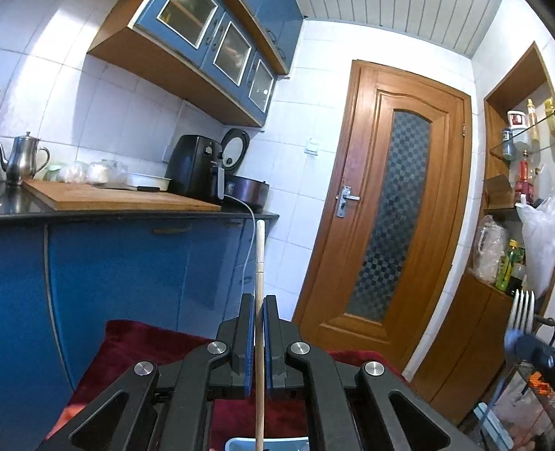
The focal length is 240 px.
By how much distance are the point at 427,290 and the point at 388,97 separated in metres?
1.19

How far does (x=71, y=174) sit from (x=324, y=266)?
129.6 cm

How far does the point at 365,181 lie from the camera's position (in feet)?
4.18

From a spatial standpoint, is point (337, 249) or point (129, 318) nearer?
point (129, 318)

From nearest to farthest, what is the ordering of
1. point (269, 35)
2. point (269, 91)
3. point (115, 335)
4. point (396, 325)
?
1. point (115, 335)
2. point (269, 35)
3. point (396, 325)
4. point (269, 91)

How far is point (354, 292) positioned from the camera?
51.85 inches

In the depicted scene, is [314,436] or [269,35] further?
[269,35]

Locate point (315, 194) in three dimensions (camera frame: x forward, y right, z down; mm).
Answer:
(1386, 225, -183)

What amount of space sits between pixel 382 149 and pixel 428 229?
1.757 ft

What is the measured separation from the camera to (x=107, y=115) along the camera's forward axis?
2.343 ft

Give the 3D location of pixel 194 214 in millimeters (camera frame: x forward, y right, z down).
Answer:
(695, -252, -34)

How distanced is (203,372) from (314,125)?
1.49 metres

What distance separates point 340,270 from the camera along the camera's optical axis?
1.33 metres

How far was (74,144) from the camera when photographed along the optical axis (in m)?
0.61

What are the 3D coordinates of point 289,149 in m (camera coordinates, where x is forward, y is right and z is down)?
(1.420, 0.077, -0.470)

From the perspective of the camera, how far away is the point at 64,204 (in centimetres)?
28.6

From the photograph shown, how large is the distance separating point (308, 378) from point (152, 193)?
2.624 ft

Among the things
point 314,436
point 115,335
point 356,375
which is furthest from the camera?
point 115,335

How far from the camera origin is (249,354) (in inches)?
3.15

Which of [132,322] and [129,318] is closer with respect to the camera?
[132,322]

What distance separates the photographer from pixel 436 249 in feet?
3.83

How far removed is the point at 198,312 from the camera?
882 millimetres

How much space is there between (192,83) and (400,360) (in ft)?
6.40
